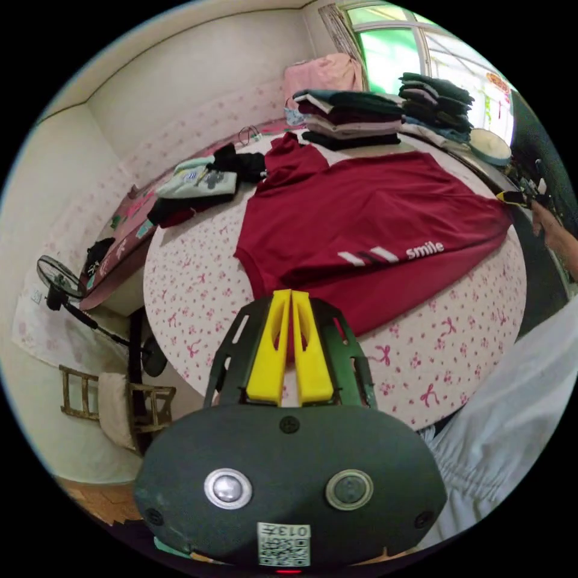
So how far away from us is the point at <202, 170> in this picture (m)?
0.355 meters

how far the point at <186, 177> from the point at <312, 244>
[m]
0.395 meters

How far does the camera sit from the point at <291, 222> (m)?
0.294 meters

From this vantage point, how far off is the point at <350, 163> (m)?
0.359 meters

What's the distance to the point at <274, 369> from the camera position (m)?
0.070 meters

